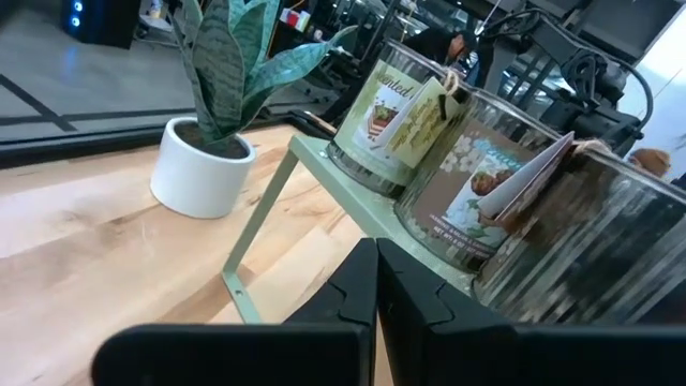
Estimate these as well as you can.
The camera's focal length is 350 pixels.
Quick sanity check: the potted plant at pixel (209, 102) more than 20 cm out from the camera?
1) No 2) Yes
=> 2) Yes
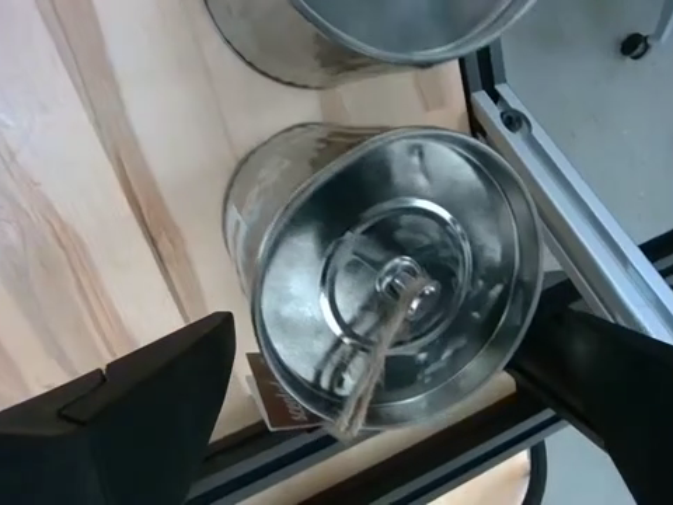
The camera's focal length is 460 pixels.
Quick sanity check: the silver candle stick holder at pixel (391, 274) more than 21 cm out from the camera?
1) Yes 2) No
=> 2) No
